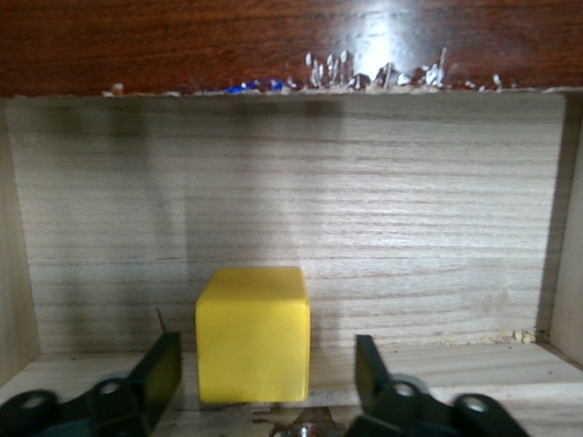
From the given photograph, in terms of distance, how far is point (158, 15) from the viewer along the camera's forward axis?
0.095m

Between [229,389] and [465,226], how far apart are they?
14.9 cm

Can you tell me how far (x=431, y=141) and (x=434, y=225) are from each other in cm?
4.6

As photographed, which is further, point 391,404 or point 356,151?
point 356,151

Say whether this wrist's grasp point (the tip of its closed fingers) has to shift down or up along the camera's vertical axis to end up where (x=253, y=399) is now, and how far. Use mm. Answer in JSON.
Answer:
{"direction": "down", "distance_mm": 19}

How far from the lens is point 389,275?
0.199m

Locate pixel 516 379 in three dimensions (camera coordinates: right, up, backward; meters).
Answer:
(0.113, -0.081, -0.177)

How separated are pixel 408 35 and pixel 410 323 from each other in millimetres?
159

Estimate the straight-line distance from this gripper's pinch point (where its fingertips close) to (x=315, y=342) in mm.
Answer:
48

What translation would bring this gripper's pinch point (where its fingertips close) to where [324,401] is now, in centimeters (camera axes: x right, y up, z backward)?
(2.6, -2.7, -0.3)

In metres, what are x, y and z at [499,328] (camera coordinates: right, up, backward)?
(0.123, -0.065, -0.208)

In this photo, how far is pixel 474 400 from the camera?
100 millimetres

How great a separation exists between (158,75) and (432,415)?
4.95 inches

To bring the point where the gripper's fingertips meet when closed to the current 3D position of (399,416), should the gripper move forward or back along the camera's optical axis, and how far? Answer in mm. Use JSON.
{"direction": "back", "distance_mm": 67}

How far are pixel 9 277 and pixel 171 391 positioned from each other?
11.1 centimetres

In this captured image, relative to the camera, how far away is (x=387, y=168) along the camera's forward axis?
0.189 m

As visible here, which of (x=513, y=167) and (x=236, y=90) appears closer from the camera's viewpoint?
(x=236, y=90)

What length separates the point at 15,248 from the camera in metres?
0.183

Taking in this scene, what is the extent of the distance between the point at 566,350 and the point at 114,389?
0.229m

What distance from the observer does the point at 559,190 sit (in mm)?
195

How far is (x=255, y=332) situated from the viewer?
0.491 feet

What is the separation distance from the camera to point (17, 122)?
17.9cm

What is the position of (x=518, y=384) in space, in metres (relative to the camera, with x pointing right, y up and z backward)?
(0.112, -0.082, -0.173)

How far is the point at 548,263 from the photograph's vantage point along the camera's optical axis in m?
0.202

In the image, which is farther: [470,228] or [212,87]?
[470,228]
